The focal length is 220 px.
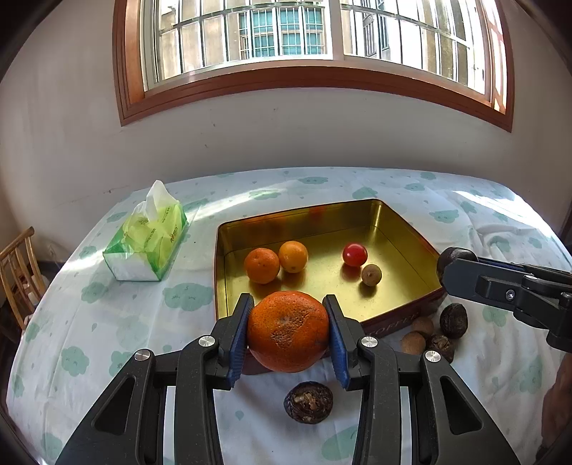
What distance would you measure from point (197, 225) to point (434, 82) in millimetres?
835

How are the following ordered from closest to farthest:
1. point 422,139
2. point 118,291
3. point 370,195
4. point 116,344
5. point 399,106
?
point 116,344 < point 118,291 < point 370,195 < point 399,106 < point 422,139

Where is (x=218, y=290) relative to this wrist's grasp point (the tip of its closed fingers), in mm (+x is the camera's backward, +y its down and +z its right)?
(-70, 12, -65)

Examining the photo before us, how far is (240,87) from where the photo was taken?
0.506 metres

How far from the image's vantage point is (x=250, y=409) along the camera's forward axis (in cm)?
14.3

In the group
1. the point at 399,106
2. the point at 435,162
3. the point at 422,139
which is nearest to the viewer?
the point at 399,106

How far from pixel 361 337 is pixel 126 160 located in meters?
0.920

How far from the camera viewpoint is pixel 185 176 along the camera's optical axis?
68.6 centimetres

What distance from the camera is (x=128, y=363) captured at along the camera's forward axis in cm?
5.6

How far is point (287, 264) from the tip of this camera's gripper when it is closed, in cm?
12.1

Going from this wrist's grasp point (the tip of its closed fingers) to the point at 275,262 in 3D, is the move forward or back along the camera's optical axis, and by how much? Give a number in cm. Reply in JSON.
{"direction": "forward", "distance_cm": 11.3}

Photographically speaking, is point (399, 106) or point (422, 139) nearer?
point (399, 106)

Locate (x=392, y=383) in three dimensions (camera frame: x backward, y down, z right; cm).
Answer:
(-5.5, 4.6, 3.4)

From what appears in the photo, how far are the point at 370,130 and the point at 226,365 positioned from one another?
27.43 inches

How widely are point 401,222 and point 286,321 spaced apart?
0.772ft

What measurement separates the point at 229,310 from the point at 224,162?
0.564 metres

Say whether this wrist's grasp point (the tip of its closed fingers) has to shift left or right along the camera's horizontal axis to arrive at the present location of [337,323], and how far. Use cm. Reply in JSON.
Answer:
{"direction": "right", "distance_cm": 2.2}

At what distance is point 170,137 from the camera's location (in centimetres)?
59.9

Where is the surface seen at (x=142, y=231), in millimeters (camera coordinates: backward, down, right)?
(-256, -15, -199)

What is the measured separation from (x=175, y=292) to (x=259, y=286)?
10.8cm

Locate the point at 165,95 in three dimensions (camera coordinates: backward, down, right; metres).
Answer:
(-0.498, -0.463, -0.382)

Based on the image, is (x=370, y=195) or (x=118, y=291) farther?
(x=370, y=195)

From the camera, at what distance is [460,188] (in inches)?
18.06

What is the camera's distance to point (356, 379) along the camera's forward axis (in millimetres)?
65

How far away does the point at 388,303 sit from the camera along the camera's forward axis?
220mm

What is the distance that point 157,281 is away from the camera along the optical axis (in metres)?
0.261

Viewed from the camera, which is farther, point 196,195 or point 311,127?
point 311,127
